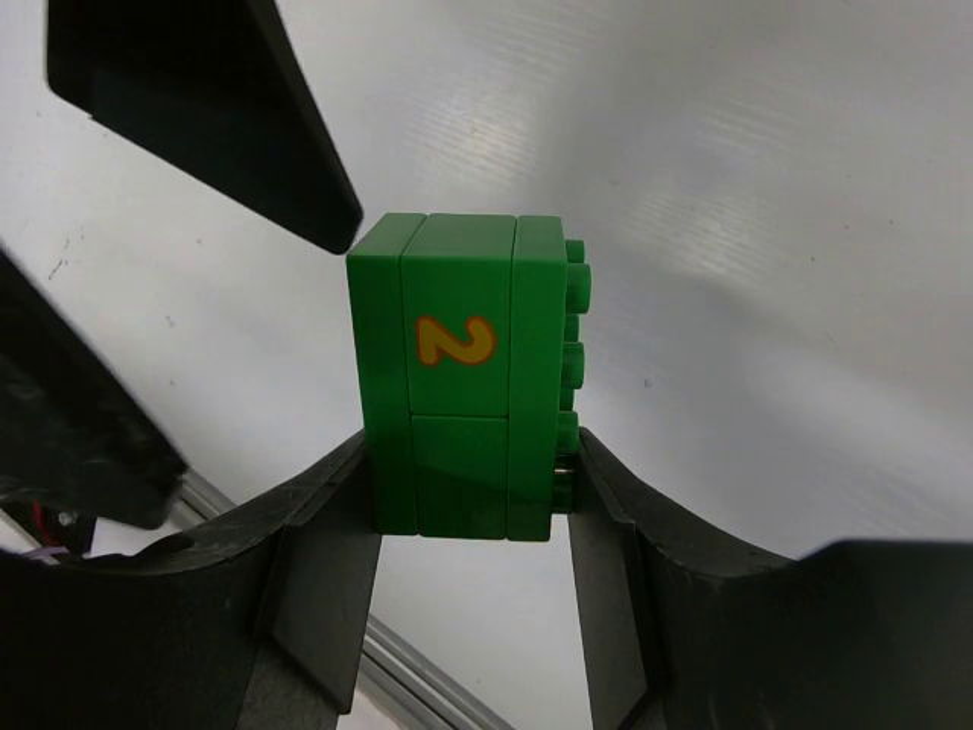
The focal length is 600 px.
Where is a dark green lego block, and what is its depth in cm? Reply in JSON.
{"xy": [461, 452], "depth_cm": 12.0}
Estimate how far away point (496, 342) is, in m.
0.109
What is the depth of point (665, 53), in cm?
23.8
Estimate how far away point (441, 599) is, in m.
0.319
